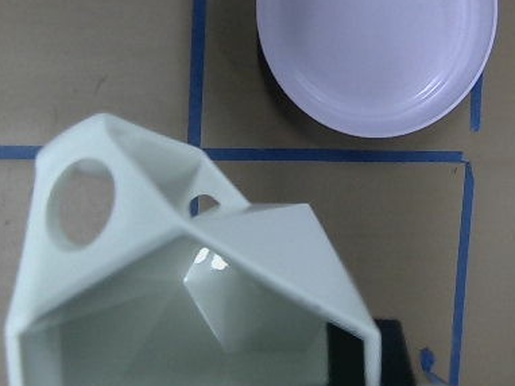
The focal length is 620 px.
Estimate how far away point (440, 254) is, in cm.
55.1
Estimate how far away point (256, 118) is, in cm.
49.1
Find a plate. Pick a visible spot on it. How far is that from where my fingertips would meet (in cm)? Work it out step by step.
Where the fingertips would meet: pixel (369, 350), depth ≈ 16.0 cm
Plate: pixel (376, 3), depth ≈ 50.1 cm
Ahead = object depth − fingertip depth = 50.1 − 16.0 = 34.1 cm
Right of the fingertips ≈ 3.1 cm
Down from the fingertips ≈ -15.5 cm
Straight-line distance = √(ahead² + right² + down²) = √(34.1² + 3.1² + (-15.5)²) = 37.6 cm
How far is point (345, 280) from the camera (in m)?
0.16
